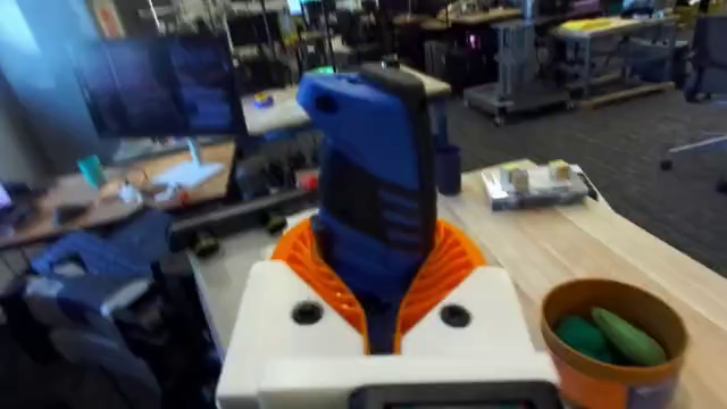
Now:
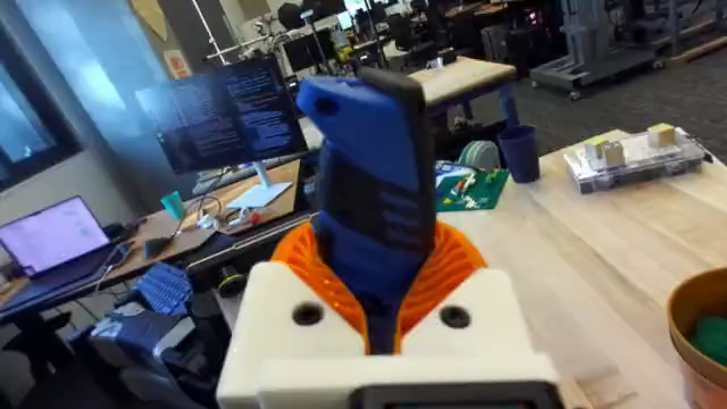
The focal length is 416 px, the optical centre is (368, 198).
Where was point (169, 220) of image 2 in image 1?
[85, 187]
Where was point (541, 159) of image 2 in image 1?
[463, 176]
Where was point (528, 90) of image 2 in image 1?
[459, 108]
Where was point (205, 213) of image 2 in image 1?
[127, 183]
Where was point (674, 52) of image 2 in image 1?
[584, 97]
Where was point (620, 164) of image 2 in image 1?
[525, 190]
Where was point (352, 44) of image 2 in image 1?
[299, 31]
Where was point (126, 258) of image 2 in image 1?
[34, 221]
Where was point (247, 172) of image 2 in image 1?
[177, 146]
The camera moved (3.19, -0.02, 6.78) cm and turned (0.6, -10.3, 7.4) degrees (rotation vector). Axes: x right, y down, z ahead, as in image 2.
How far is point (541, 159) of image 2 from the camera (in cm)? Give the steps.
In image 1: (463, 176)
Lens distortion: small
Corrected for the turn = (463, 176) rotated by (-0.6, 10.3, -7.4) degrees = (542, 161)
Disparity in y = 161 − 159 = 2 px, too small to triangulate
Estimated depth ≈ 91.7 cm
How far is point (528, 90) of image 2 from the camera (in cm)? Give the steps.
In image 1: (459, 108)
Lens distortion: small
Corrected for the turn = (459, 108) rotated by (-0.6, 10.3, -7.4) degrees = (528, 91)
Disparity in y = 91 − 90 = 1 px, too small to triangulate
Estimated depth ≈ 403.7 cm
